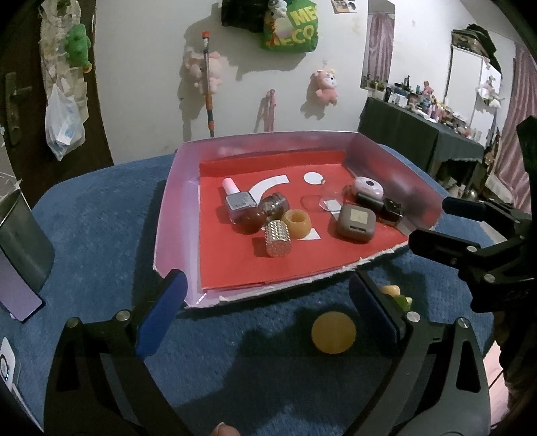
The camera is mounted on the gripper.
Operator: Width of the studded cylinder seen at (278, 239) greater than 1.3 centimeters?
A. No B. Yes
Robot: B.
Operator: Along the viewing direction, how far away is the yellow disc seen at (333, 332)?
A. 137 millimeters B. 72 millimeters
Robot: A.
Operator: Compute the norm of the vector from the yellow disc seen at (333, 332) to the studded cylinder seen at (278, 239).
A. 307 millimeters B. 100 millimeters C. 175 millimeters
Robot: B.
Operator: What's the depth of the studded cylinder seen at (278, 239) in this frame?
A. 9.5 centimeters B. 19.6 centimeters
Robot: B.
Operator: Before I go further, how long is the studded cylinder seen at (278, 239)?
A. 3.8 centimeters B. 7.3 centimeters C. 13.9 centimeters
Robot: A.
